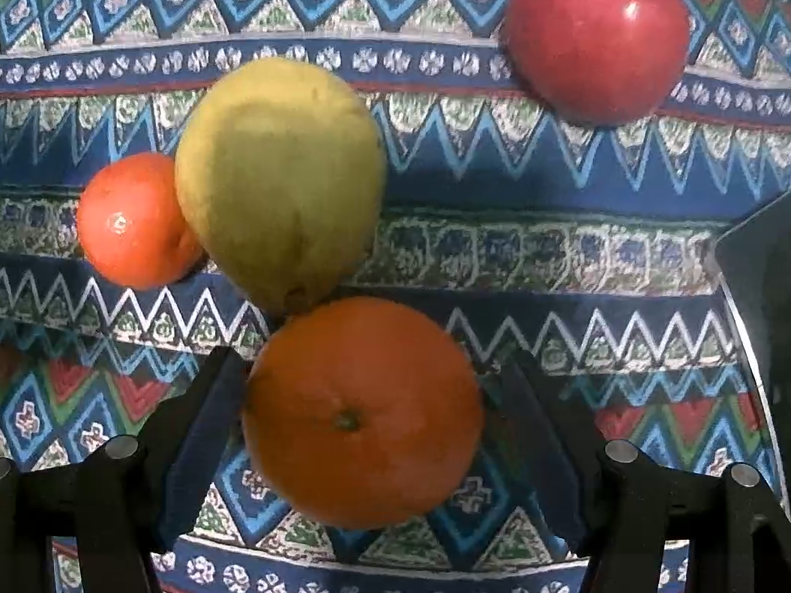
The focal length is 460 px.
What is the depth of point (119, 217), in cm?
13.1
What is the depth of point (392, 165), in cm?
17.4
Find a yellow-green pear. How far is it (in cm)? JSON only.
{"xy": [282, 177], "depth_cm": 11.4}
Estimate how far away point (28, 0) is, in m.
0.185
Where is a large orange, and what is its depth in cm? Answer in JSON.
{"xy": [364, 413], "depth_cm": 10.1}
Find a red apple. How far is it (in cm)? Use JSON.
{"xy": [600, 31], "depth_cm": 12.2}
